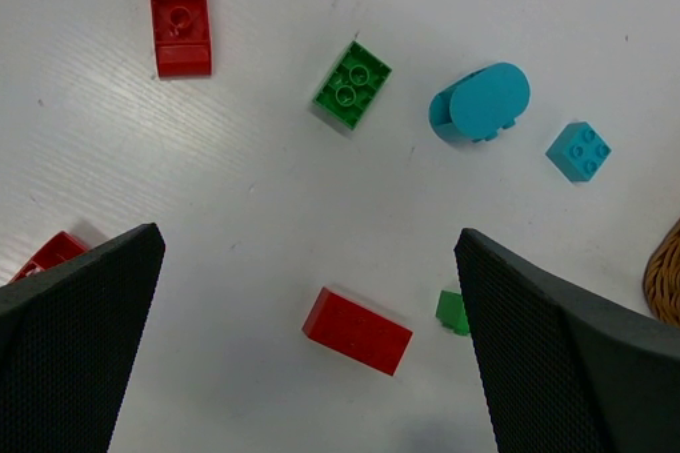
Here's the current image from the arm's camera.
If x-coordinates increased from the right edge toward the left edge, would the small green brick at (450, 311) have a lower x-coordinate than the small teal brick at (579, 151)?
=> no
Looking from the camera, where would a wedge on the small green brick at (450, 311) stop it from drifting sideways into the green lego at (346, 96), left or right?
=> left
Asked which side of the small teal brick at (579, 151) the green lego at (346, 96) is on, which answer would be the truth, right or left?
=> left
